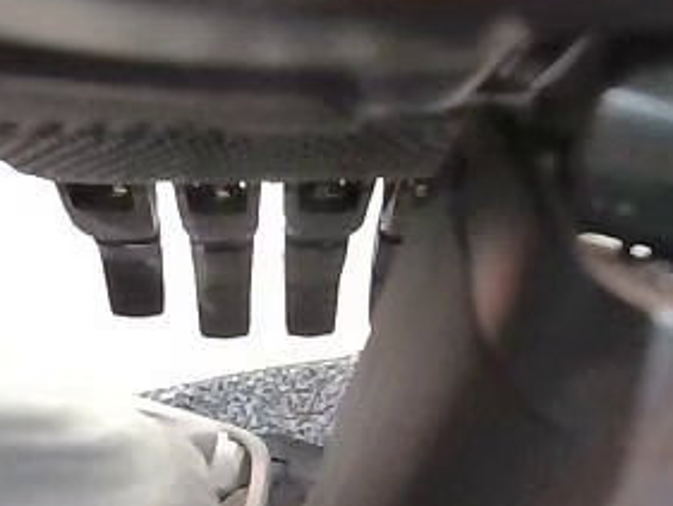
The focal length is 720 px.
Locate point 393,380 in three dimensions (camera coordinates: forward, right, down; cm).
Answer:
(7.2, 0.6, 1.3)

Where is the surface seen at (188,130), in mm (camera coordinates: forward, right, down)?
(74, -15, -12)

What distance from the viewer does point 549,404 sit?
57 millimetres

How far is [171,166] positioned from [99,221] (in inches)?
1.86

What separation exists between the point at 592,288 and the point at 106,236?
101 millimetres

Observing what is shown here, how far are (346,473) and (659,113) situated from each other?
4.7 centimetres

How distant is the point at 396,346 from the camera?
0.242 feet

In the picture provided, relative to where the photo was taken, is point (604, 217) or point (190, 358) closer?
point (604, 217)

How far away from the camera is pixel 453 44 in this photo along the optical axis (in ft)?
0.186

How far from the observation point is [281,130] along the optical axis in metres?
0.066

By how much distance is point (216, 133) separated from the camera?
75 millimetres

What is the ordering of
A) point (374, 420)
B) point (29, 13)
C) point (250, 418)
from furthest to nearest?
point (250, 418), point (374, 420), point (29, 13)

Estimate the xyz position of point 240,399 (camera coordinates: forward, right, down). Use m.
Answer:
(0.496, -0.067, 0.103)

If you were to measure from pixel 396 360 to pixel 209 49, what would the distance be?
0.113 feet

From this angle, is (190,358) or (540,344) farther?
(190,358)

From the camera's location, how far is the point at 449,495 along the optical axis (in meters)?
0.064

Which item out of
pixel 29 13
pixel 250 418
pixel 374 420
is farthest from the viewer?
pixel 250 418

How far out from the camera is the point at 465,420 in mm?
62

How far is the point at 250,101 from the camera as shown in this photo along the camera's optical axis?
6.2cm

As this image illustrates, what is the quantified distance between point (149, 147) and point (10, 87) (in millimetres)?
18

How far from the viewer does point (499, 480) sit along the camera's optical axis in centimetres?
6.1
